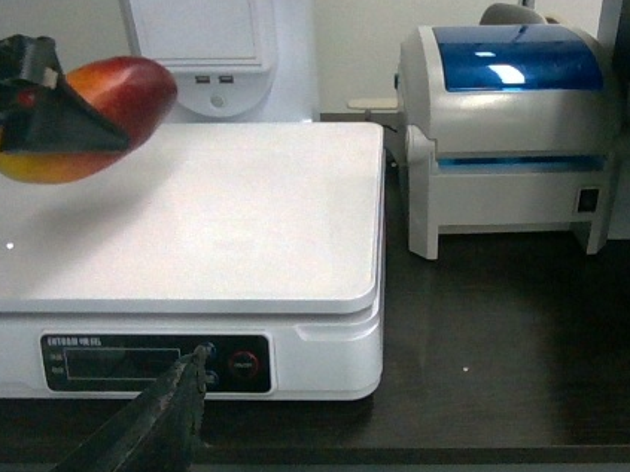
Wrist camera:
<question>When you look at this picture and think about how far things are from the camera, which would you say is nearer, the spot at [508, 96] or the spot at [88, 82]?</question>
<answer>the spot at [88, 82]</answer>
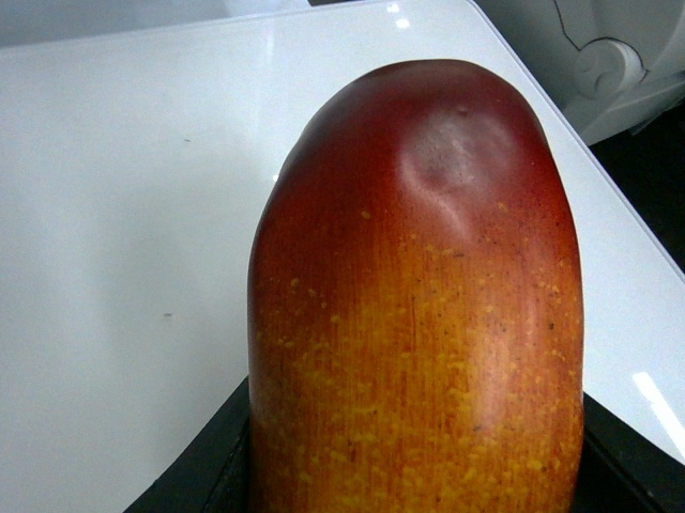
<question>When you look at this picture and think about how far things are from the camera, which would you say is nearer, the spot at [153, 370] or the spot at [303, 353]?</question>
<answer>the spot at [303, 353]</answer>
